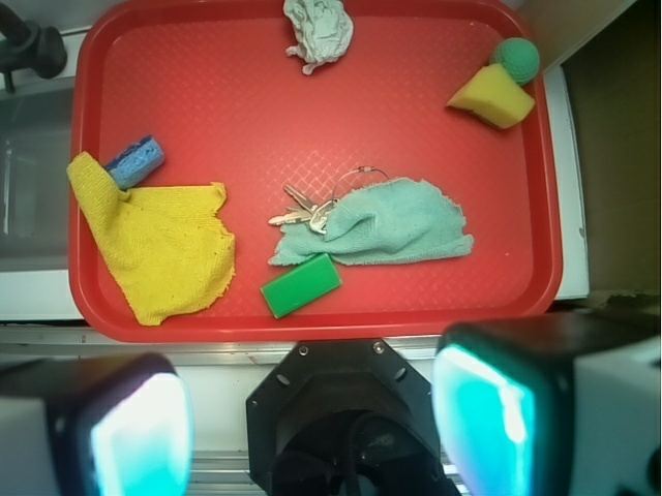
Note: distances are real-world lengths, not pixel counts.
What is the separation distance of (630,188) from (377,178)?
0.690ft

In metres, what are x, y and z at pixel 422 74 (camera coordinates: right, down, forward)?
(0.097, -0.161, 0.300)

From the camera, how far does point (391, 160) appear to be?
293 mm

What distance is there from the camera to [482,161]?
0.969 feet

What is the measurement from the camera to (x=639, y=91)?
23.2 centimetres

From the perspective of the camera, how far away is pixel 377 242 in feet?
0.889

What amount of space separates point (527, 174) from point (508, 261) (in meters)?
0.081

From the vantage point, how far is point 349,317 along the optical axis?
28.2 cm

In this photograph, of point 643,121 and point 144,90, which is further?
point 144,90

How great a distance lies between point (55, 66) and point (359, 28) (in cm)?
28.9

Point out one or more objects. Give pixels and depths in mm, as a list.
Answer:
- tray (260, 93): 296 mm

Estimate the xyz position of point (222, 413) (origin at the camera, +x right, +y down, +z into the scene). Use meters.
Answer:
(-0.079, 0.138, 0.288)

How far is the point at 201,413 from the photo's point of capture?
0.946 ft

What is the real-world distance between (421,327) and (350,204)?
11.5 cm

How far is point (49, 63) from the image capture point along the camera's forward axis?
11.48 inches

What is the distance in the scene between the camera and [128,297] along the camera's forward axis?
28.0 cm
